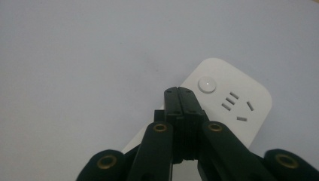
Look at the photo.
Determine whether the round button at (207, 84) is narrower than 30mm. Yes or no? yes
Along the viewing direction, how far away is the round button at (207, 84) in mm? 131
